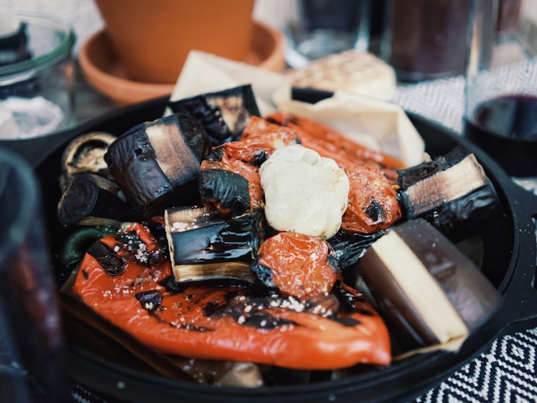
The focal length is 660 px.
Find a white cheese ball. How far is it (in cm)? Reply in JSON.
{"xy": [303, 191], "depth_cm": 35.5}
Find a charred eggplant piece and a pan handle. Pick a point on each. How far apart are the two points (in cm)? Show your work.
Charred eggplant piece: at (427, 286), depth ≈ 31.6 cm
Pan handle: at (523, 273), depth ≈ 33.7 cm
Offset in the image plane ≈ 5.2 cm
Depth offset = 33.7 − 31.6 = 2.1 cm
Straight-line distance = √(offset in the image plane² + depth offset²) = √(5.2² + 2.1²) = 5.6 cm
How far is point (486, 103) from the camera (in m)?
0.523
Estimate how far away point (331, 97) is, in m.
0.483
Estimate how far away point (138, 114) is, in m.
0.453
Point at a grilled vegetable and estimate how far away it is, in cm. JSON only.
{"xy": [231, 317], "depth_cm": 32.1}
